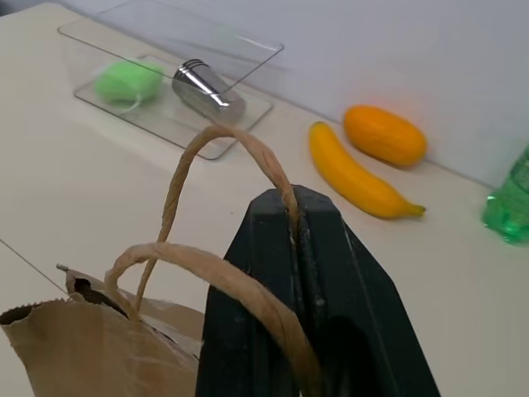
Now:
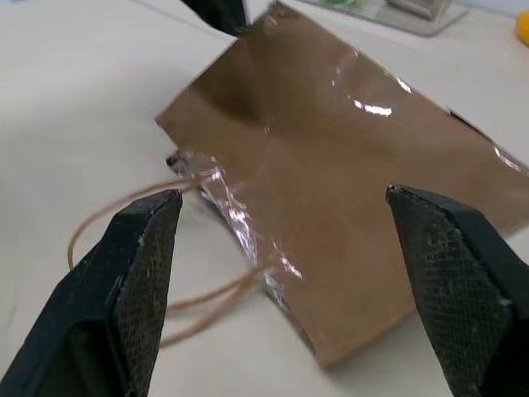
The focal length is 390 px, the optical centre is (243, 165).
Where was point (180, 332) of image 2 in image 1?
out of view
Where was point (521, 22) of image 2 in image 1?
[311, 141]
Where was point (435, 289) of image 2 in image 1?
on the gripper
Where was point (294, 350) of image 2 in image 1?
out of view
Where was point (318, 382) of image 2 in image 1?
out of view
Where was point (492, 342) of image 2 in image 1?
on the gripper
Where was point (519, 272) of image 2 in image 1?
on the gripper
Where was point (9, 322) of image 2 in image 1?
out of view
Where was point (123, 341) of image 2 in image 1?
on the gripper
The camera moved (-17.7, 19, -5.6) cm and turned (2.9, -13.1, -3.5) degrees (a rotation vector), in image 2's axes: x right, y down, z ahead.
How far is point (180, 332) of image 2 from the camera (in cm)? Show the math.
Same point in image 1: out of view, so can't triangulate
Estimated depth ≈ 20.0 cm
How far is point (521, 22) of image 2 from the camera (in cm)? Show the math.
Same point in image 1: (311, 141)
Lens distortion: small
Corrected for the turn = (311, 141) rotated by (-2.9, 13.1, 3.5) degrees = (409, 167)
Shift in y = 167 − 22 = 145 px
Pixels from centre = 167 − 165 = 2 px
Depth = (focal length × move down − pixels from centre × move ahead) / shift = (390 × 19 − 2 × (-5.6)) / 145 = (7410 − (-11.2)) / 145 = 7421.2 / 145 = 51.2 cm
